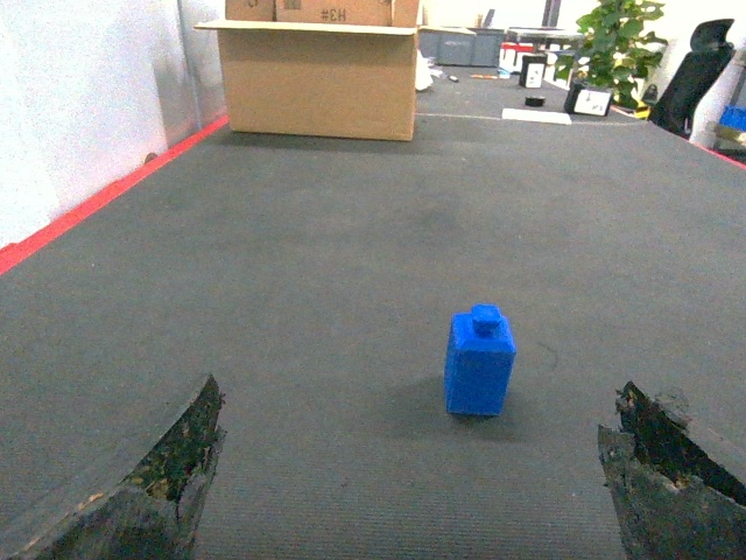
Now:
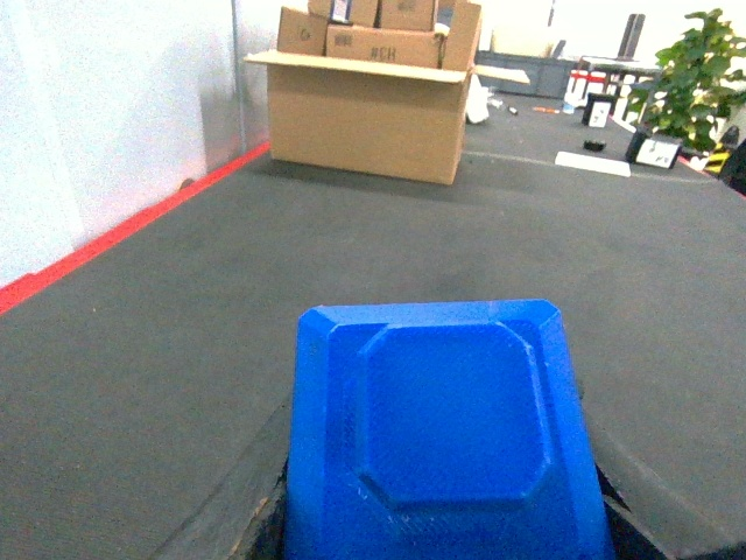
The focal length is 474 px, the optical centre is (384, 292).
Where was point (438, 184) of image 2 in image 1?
[398, 141]
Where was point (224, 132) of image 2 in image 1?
[179, 106]
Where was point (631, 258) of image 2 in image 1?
[585, 185]
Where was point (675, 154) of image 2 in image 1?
[608, 103]
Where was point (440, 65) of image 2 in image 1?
[390, 24]
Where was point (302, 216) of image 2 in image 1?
[275, 175]
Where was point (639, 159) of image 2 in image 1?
[577, 109]
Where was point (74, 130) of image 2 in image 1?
[38, 96]
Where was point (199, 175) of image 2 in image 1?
[161, 150]
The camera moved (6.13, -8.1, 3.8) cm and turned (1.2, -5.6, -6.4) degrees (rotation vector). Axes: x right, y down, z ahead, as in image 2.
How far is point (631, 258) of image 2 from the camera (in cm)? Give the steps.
In image 1: (585, 185)
Lens distortion: small
Corrected for the turn = (585, 185) rotated by (-1.2, 5.6, 6.4) degrees = (652, 217)
Disparity in y = 217 − 258 = -41 px
Pixels from centre = 217 − 292 = -75 px
Depth = (focal length × move down − pixels from centre × move ahead) ÷ disparity = (474 × (-8.1) − (-75) × 3.8) ÷ (-41) = (-3839.4 − (-285)) ÷ (-41) = -3554.4 ÷ (-41) = 86.7 cm
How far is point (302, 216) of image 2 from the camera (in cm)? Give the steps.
In image 1: (275, 175)
Lens distortion: small
Corrected for the turn = (275, 175) rotated by (-1.2, 5.6, 6.4) degrees = (336, 179)
Disparity in y = 179 − 216 = -37 px
Pixels from centre = 179 − 292 = -113 px
Depth = (focal length × move down − pixels from centre × move ahead) ÷ disparity = (474 × (-8.1) − (-113) × 3.8) ÷ (-37) = (-3839.4 − (-429.4)) ÷ (-37) = -3410 ÷ (-37) = 92.2 cm
